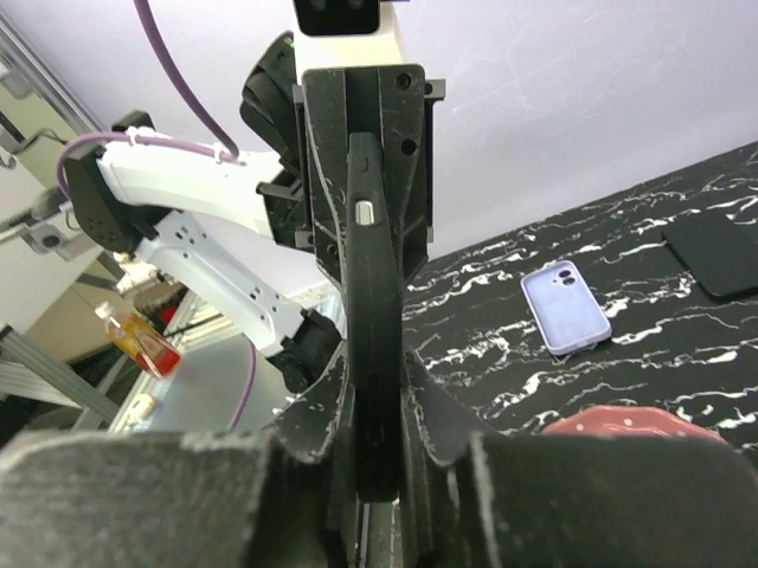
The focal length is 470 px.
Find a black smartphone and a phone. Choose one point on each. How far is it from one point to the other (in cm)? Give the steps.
Black smartphone: at (714, 249), depth ≈ 55.0 cm
Phone: at (572, 322), depth ≈ 56.7 cm
Difference in the image plane ≈ 18.8 cm
Depth difference = 56.7 − 55.0 = 1.7 cm
Distance = √(difference in the image plane² + depth difference²) = √(18.8² + 1.7²) = 18.9 cm
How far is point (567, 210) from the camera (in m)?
0.746
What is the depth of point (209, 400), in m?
0.813
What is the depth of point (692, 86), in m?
0.660
